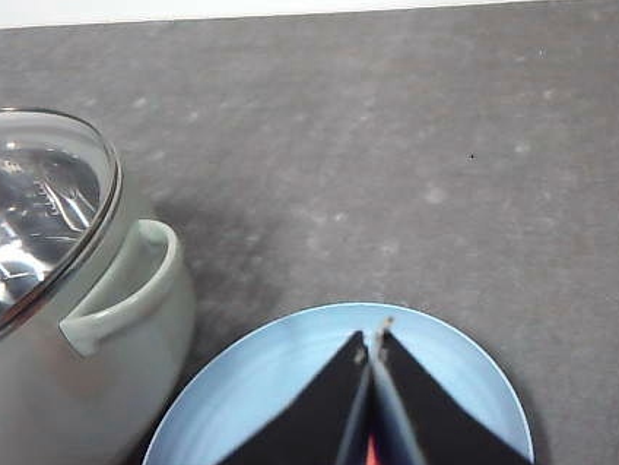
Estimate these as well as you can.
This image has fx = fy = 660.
The depth at the surface at <145, 266> is 35.1 centimeters.
Of the surface at <517, 94> and the surface at <450, 6>, the shallower in depth is the surface at <517, 94>.
The camera sees the surface at <248, 414> at a depth of 39.2 centimeters.
The estimated depth of the surface at <190, 44> from the camera is 80.8 centimeters.
Between the surface at <482, 454> and the surface at <248, 414>, the distance is 32.4 centimeters.
The camera is separated from the surface at <482, 454> by 8.3 centimeters.
Looking through the camera, the surface at <463, 6> is about 73.6 centimeters away.
From the surface at <517, 94> to the surface at <450, 6> it is 21.6 centimeters.
